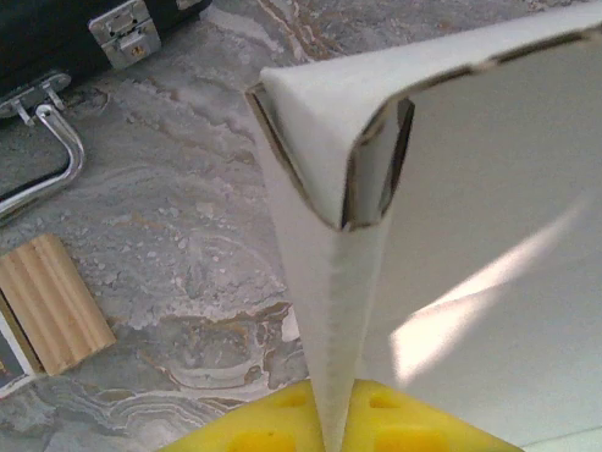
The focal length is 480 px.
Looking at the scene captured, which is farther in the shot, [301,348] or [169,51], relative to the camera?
[169,51]

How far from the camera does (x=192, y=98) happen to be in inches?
10.22

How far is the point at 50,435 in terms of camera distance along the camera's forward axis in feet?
0.749

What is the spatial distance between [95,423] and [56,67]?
16.5 centimetres

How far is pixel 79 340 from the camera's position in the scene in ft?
0.729

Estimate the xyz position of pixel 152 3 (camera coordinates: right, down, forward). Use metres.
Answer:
(-0.067, -0.101, 0.220)

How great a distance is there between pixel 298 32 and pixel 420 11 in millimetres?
74

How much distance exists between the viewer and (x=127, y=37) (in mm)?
225

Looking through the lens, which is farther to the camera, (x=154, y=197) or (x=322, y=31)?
(x=322, y=31)

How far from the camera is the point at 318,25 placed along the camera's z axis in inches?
10.68

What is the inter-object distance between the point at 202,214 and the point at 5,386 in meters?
0.114

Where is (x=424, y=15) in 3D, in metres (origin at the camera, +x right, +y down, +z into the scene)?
(0.072, -0.124, 0.277)

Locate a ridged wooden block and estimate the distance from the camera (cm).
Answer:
[55,302], 22.4 cm

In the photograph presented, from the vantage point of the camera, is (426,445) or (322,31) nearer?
(426,445)

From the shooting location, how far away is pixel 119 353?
9.30 inches

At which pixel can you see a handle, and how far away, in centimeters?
(34, 191), 23.8 centimeters

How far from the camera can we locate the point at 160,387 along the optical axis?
0.235 m

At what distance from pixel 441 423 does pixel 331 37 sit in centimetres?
24.2

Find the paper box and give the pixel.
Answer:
(542,215)

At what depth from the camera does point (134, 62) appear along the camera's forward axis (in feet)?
0.856
